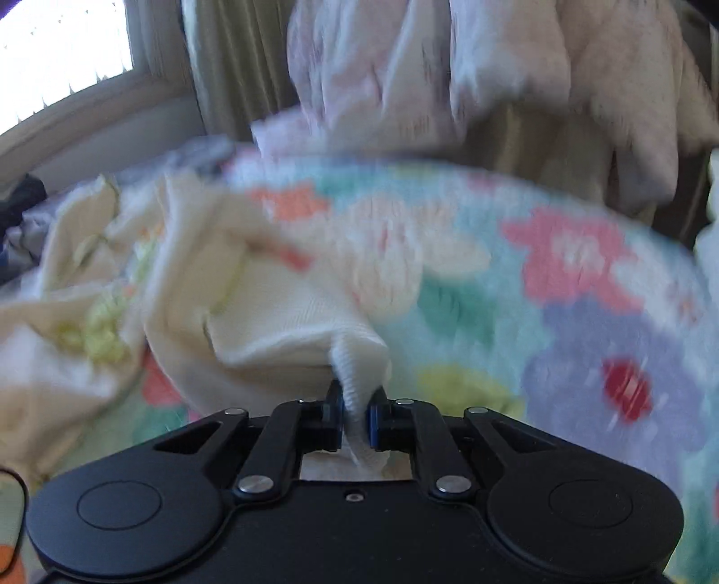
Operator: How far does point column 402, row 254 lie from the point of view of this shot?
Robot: Roughly 26.4 cm from the viewpoint.
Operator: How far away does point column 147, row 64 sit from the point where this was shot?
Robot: Point column 147, row 64 sits about 76.8 cm away.
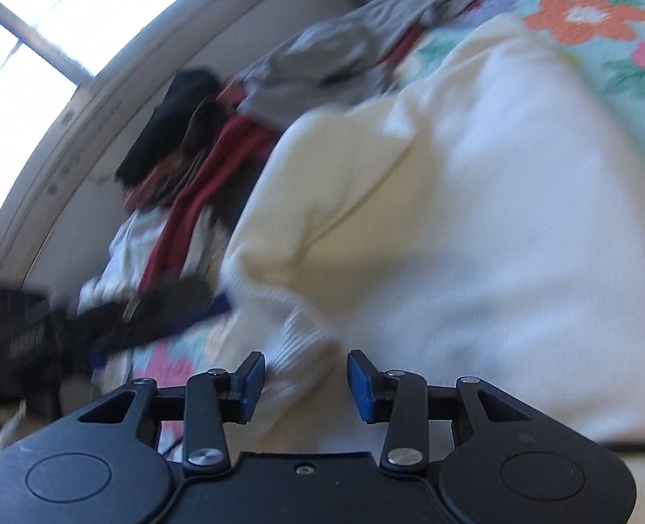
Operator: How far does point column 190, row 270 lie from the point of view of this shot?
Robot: Roughly 34.0 cm from the viewpoint.
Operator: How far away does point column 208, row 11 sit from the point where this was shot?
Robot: Point column 208, row 11 sits about 77.6 cm away.
